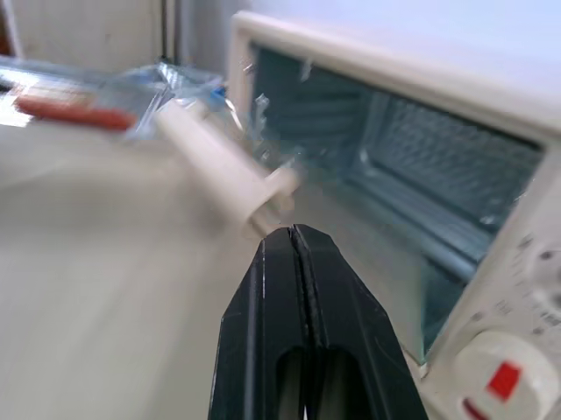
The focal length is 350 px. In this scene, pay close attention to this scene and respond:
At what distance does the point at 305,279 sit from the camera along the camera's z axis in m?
0.070

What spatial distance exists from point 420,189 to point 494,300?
27.2cm

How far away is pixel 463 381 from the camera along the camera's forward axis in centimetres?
19.7

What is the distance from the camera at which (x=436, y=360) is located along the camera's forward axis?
20.9 centimetres

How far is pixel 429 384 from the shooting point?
216mm

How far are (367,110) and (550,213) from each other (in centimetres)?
31.8

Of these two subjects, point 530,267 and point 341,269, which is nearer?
point 341,269

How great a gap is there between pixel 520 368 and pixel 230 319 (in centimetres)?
17.2

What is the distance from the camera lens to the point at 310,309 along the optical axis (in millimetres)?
64

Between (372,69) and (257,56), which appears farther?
(257,56)

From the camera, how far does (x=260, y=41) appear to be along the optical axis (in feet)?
0.994

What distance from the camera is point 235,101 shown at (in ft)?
1.094

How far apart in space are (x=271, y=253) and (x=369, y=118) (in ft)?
1.339

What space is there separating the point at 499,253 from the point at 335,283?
0.476ft

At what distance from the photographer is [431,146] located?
1.350 ft

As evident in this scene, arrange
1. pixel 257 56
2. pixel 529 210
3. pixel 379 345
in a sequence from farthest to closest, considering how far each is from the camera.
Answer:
1. pixel 257 56
2. pixel 529 210
3. pixel 379 345

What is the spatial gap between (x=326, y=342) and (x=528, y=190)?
15.1 centimetres

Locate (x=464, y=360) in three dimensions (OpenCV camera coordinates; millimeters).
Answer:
(108, 87, 196)

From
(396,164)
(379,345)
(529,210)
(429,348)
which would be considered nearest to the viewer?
(379,345)

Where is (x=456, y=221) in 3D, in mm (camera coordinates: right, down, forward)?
(207, 14, 394)

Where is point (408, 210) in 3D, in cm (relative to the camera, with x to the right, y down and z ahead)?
(16.7, 0.1, 43.2)

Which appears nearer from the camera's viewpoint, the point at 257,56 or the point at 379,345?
the point at 379,345

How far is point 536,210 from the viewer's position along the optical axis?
0.156 meters
